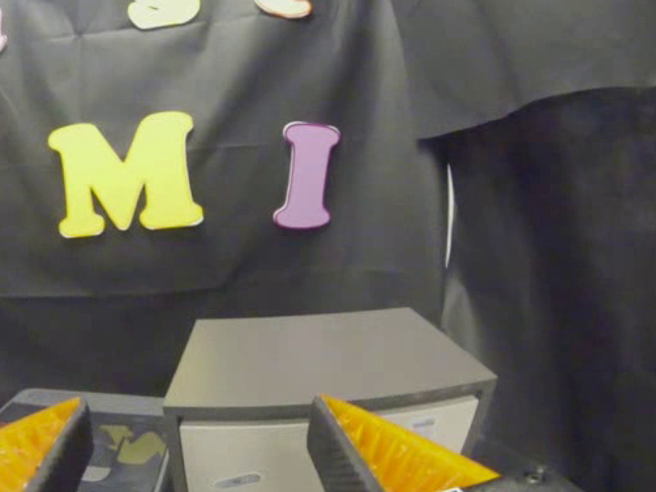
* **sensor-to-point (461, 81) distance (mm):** 833
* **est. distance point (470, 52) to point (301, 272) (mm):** 713
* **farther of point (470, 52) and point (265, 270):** point (265, 270)
